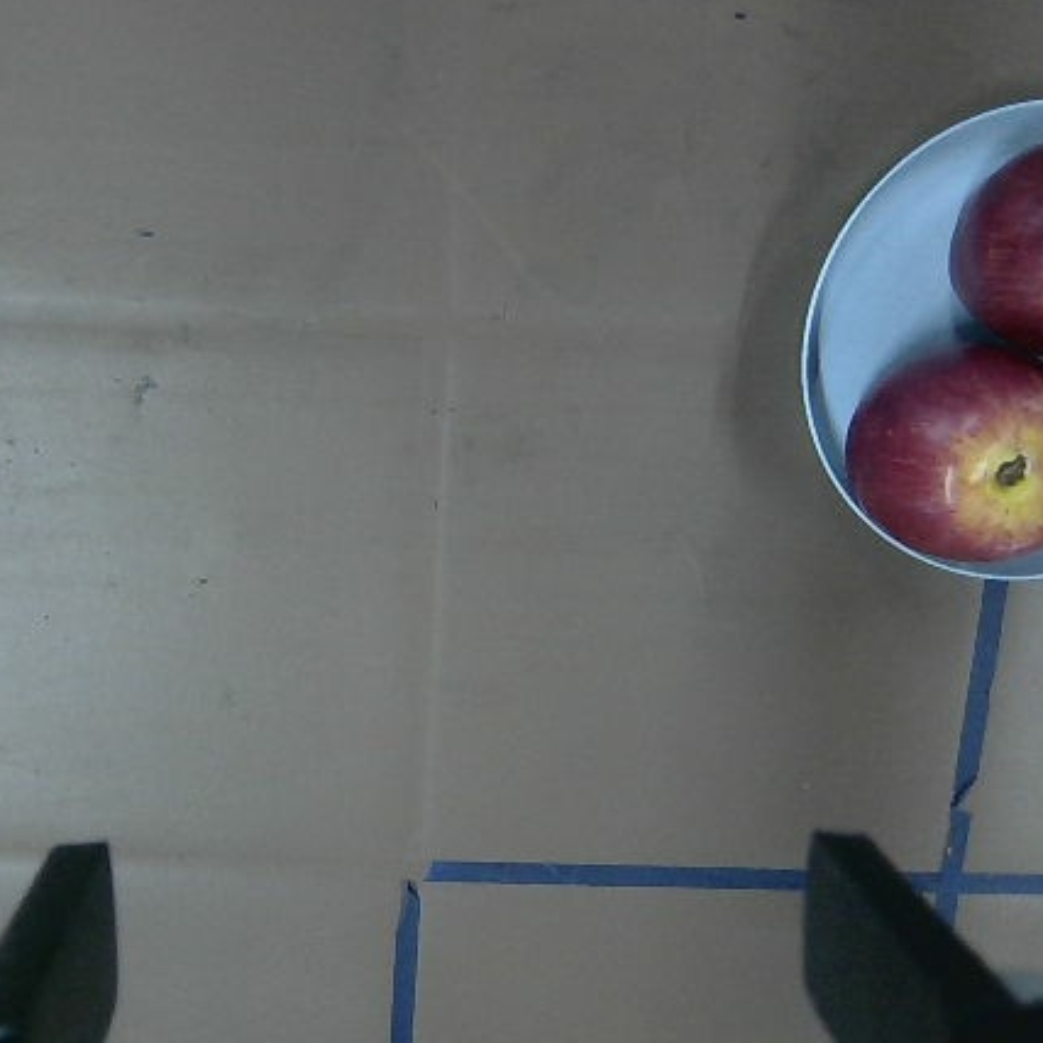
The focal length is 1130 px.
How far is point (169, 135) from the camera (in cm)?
43.3
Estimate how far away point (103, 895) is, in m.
0.141
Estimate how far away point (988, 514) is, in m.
0.392
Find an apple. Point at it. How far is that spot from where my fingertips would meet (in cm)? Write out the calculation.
Where the fingertips would meet: at (455, 873), depth: about 16.0 cm
Apple: at (975, 443), depth: about 38.8 cm
Forward = object depth - fingertip depth = 38.8 - 16.0 = 22.8 cm
Right of the fingertips: about 19.4 cm
Down from the fingertips: about -6.2 cm
Straight-line distance = sqrt(forward^2 + right^2 + down^2) = sqrt(22.8^2 + 19.4^2 + (-6.2)^2) = 30.6 cm
